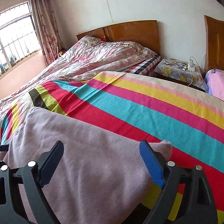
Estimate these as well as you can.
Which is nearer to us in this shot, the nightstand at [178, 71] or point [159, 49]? nightstand at [178, 71]
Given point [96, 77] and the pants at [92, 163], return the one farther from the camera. point [96, 77]
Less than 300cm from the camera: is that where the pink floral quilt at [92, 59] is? Yes.
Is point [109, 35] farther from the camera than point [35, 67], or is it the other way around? point [35, 67]
